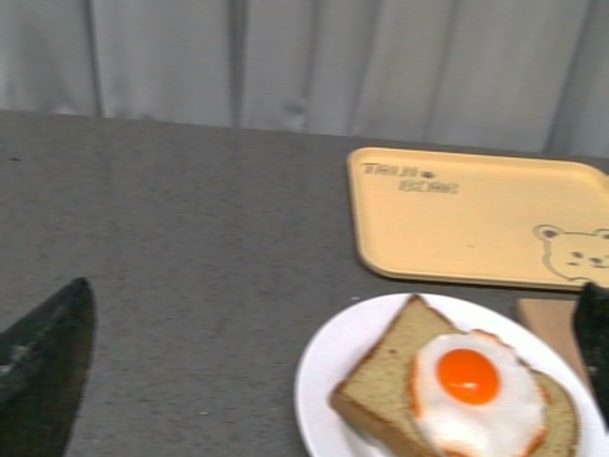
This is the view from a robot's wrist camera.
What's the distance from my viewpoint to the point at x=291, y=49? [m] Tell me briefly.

Maybe 0.671 metres.

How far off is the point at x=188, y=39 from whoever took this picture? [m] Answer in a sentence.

I'd estimate 0.672 metres.

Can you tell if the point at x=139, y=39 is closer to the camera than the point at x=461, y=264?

nope

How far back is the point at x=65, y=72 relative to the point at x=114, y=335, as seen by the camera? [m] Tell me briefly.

Close to 0.267 metres.

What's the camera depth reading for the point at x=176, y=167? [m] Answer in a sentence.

It's 0.654 metres away.

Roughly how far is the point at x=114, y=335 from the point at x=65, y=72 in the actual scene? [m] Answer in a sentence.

It's about 0.422 metres.

